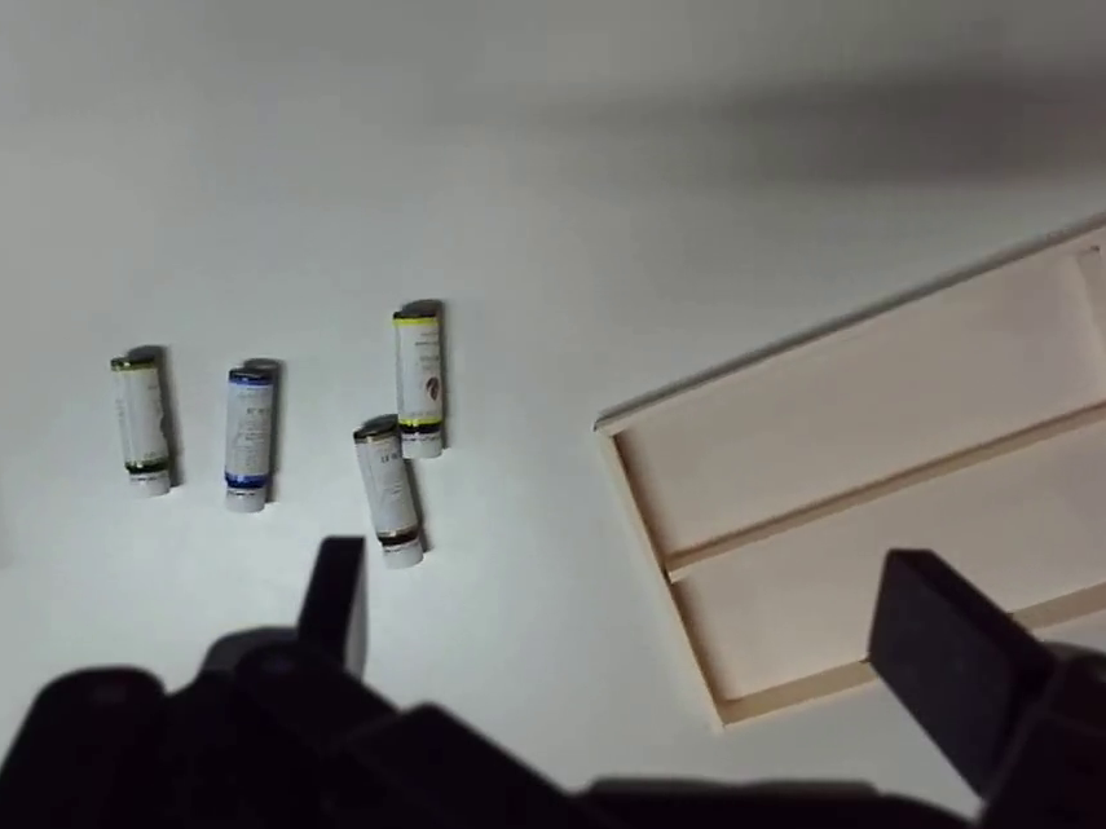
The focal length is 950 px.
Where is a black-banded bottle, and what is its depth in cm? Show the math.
Pixel: (388, 489)
Opposite edges: (374, 418), (406, 567)
Size in the image = sqrt((406 - 374)^2 + (567 - 418)^2) = 152 px
Real size ≈ 8.7 cm
Distance from the camera = focal length * real size / size in the image = 950 * 8.7 / 152 = 54.4 cm
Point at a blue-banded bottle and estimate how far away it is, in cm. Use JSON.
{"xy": [249, 433], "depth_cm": 51.1}
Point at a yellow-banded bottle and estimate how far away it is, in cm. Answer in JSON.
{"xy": [418, 376], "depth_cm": 49.8}
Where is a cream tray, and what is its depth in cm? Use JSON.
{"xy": [910, 484], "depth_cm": 49.5}
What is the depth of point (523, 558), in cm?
53.2
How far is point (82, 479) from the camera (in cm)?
55.0
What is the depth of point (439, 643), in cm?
54.6
